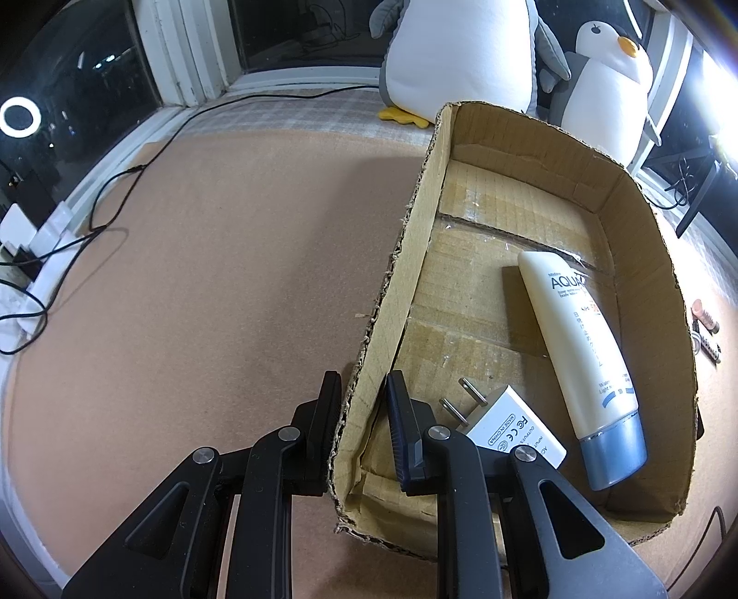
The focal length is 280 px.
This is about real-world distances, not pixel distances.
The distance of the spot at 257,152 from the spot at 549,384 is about 304 millimetres.
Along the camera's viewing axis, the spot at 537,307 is 134 millimetres out.
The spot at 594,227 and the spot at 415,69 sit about 223 millimetres from each other.
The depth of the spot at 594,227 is 179 millimetres.
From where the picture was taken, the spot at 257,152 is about 238 millimetres away.
